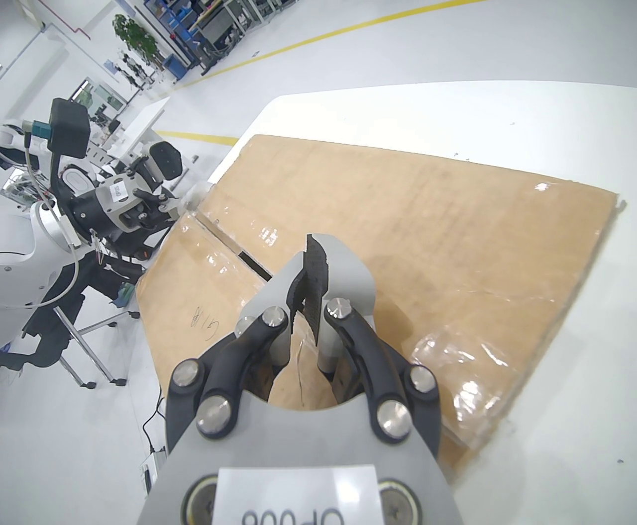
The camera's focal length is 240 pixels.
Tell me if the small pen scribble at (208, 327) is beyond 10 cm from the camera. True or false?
true
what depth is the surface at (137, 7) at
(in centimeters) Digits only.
409.0
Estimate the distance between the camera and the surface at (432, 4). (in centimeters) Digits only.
152.1
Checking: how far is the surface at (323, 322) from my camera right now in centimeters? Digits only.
8.7
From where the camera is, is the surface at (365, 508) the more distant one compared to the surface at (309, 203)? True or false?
false
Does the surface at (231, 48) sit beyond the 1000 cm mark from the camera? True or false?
false
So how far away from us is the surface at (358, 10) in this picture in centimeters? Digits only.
209.4
